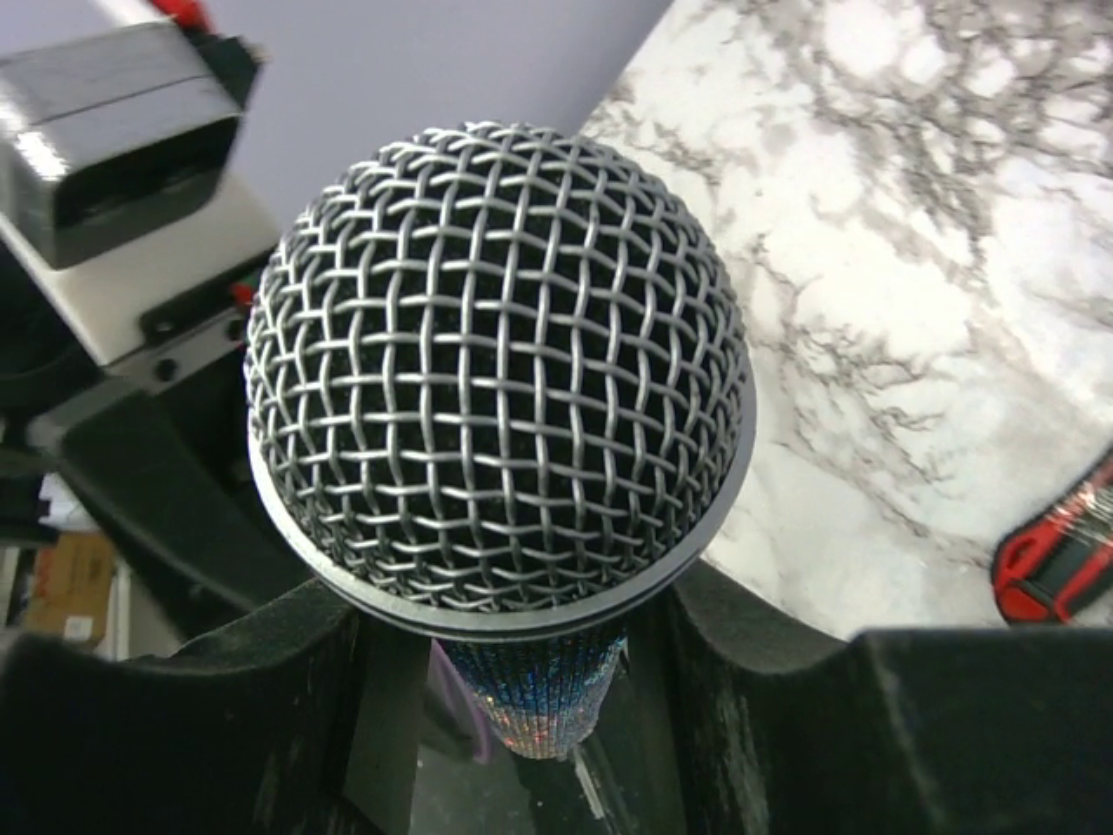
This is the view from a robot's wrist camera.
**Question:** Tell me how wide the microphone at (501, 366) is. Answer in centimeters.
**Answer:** My estimate is 6.1 cm.

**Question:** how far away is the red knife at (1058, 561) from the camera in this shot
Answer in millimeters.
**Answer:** It's roughly 283 mm from the lens.

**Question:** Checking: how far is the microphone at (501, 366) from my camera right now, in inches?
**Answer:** That's 2.7 in.

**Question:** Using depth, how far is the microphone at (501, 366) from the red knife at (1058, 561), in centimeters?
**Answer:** Approximately 31.0 cm.

